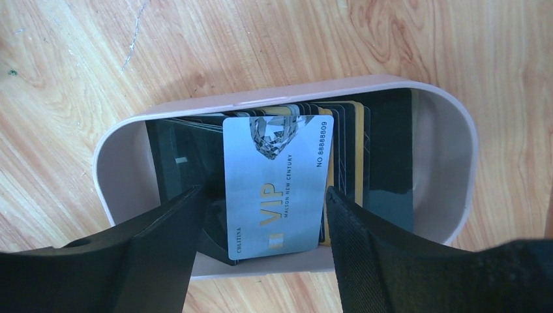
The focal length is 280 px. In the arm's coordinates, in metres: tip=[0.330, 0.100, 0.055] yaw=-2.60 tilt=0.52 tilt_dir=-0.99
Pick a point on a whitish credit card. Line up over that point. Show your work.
Whitish credit card: pixel (277, 146)
Going straight down, the gripper lands at: (262, 191)
Offset right in the image ≈ 0.007 m
Offset up in the image ≈ 0.026 m
Image right, in the arm's axes = (cos(yaw), sin(yaw)) = (cos(-2.60), sin(-2.60)) = (-0.857, -0.516)
Image up, in the arm's axes = (-sin(yaw), cos(yaw)) = (0.516, -0.857)
Move = offset right × image right + offset up × image up = 0.007 × (-0.857, -0.516) + 0.026 × (0.516, -0.857) = (0.007, -0.026) m
Goal = tip + move = (0.330, 0.100) + (0.007, -0.026) = (0.337, 0.074) m
Distance to move = √(0.007² + (-0.026)²) = 0.027 m
Lined up already (within 0.02 m)? 0.027 ≥ 0.02, so no
